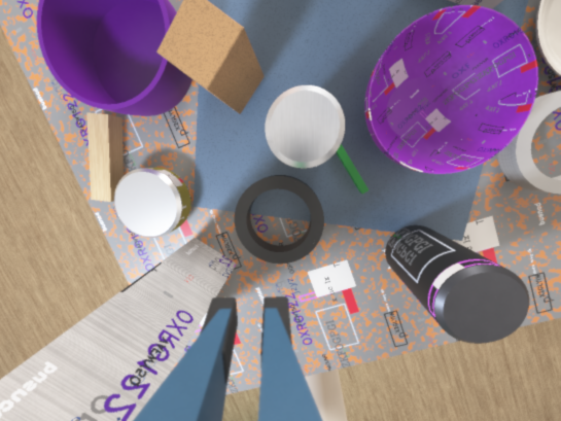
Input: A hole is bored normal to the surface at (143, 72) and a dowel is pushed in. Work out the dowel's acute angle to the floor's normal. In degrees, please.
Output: 0 degrees
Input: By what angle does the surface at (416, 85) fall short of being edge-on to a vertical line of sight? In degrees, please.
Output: 90 degrees
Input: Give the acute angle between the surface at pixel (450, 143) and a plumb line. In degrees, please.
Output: 44 degrees
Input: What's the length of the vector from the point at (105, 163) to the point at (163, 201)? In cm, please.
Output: 9 cm
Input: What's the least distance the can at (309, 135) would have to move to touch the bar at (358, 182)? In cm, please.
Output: 1 cm
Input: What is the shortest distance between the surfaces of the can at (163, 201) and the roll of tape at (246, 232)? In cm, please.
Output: 6 cm
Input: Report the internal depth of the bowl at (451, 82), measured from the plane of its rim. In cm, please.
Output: 6 cm
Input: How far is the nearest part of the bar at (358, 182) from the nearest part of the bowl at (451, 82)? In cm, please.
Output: 3 cm
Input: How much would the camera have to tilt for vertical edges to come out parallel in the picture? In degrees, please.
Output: 78 degrees
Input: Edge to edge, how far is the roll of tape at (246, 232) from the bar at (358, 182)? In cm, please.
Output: 4 cm
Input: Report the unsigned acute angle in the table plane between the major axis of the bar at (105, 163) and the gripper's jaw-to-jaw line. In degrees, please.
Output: 84 degrees
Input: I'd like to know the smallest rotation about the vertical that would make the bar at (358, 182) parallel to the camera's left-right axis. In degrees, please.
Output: 57 degrees
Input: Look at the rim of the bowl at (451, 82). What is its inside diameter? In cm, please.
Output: 13 cm
